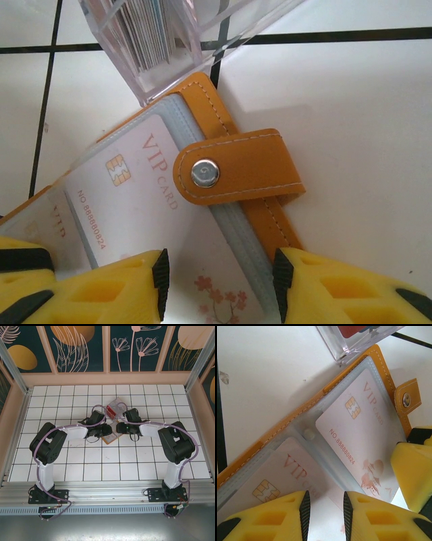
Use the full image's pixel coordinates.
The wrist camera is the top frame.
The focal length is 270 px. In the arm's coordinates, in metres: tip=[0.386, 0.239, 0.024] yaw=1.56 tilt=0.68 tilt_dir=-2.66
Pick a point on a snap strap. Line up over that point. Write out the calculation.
Snap strap: at (235, 165)
Spot straight below the gripper: (225, 260)
Gap right in the picture ≈ 0.008 m
Gap up in the picture ≈ 0.033 m
Picture right, in the arm's axes = (cos(yaw), sin(yaw)) = (cos(1.56), sin(1.56)) = (0.011, 1.000)
Picture up, in the arm's axes = (-sin(yaw), cos(yaw)) = (-1.000, 0.011)
Move = gap right · picture right + gap up · picture up = 0.008 · (0.011, 1.000) + 0.033 · (-1.000, 0.011) = (-0.033, 0.008) m
Goal = tip + move = (0.386, 0.239) + (-0.033, 0.008) = (0.353, 0.247) m
Length of the move = √((-0.033)² + 0.008²) = 0.034 m
Lined up to begin with (within 0.02 m)? 0.034 ≥ 0.02, so no
